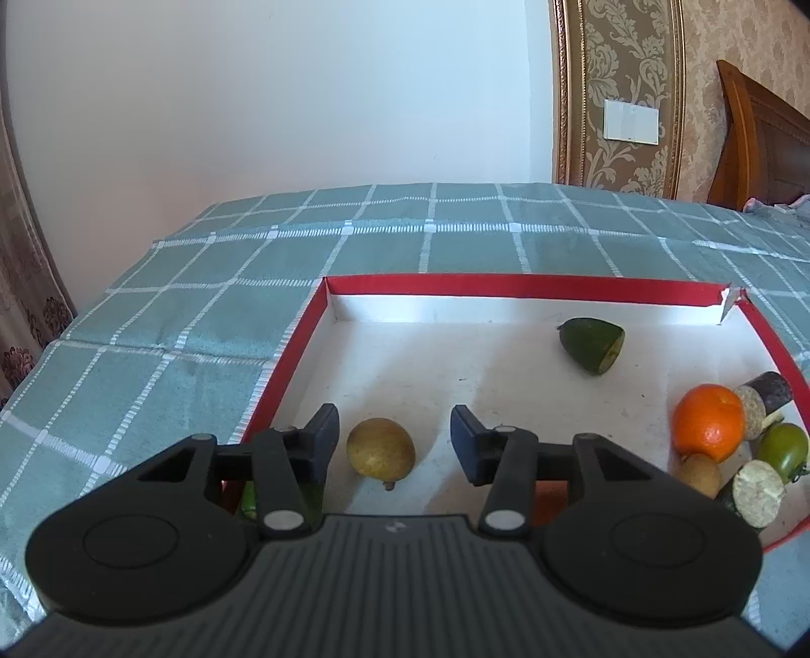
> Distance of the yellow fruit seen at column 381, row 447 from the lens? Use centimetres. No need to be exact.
Estimated at 15 cm.
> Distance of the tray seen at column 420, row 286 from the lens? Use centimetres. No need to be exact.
Estimated at 24 cm.
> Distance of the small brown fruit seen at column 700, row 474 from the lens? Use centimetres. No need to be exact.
Estimated at 11 cm.
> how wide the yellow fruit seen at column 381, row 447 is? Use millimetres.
It's about 30 mm across.
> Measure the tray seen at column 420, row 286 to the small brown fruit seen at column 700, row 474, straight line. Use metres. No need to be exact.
Roughly 0.19 m.
